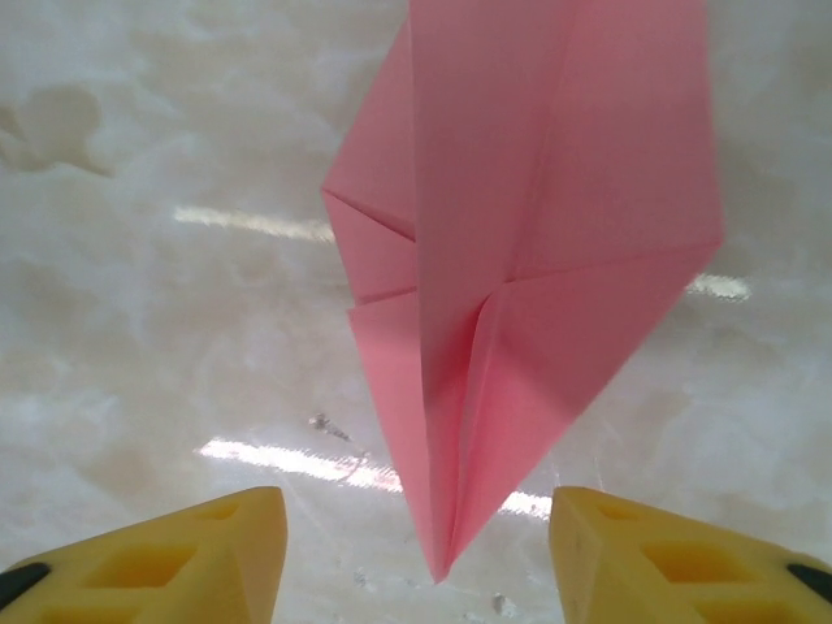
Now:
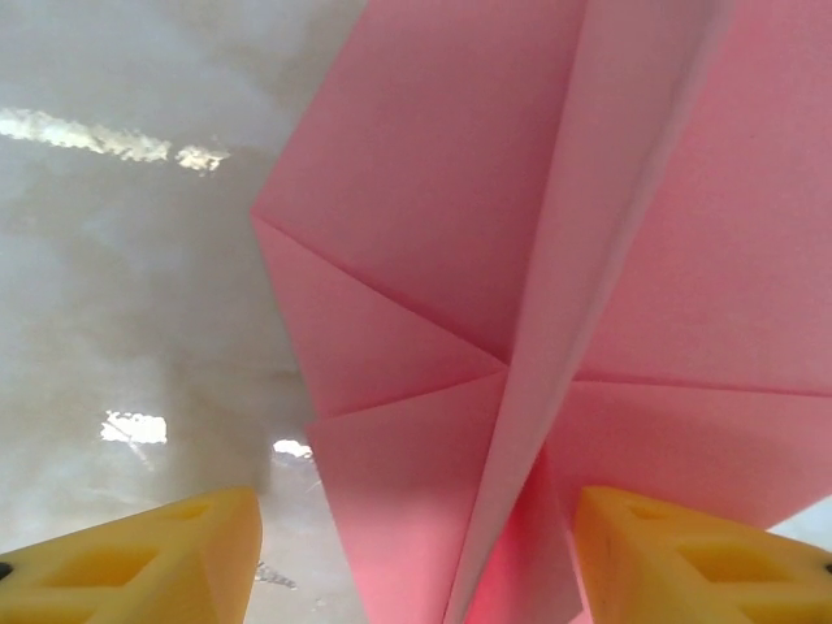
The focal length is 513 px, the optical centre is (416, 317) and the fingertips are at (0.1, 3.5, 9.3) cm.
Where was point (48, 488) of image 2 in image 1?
[212, 357]
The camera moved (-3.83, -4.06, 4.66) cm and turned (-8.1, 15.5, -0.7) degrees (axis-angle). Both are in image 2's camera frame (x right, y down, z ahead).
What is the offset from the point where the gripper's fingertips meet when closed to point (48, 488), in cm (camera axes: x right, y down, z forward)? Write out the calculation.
Same point in image 1: (212, 357)
Lens distortion: small
Without the rotation = (212, 357) rotated by (8.1, -15.5, 0.7) degrees = (27, 281)
Shift in y = 281 - 488 = -207 px
Pixels from centre = 281 - 317 = -36 px
Depth = (focal length * move down - pixels from centre * move ahead) / shift = (513 * (-4.06) - (-36) * 4.66) / (-207) = (-2082.78 - (-167.76)) / (-207) = -1915.02 / (-207) = 9.3 cm
Right of the camera = (x - centre x) * depth / focal length = (48 - 416) * 9.3 / 513 = -6.7 cm
Down from the camera = (y - centre y) * depth / focal length = (488 - 317) * 9.3 / 513 = 3.1 cm
From the fingertips = (right, down, depth) - fingertips = (-6.7, 3.1, 9.3) - (0.1, 3.5, 9.3) = (-6.8, -0.4, 0.0) cm
Between the fingers? no
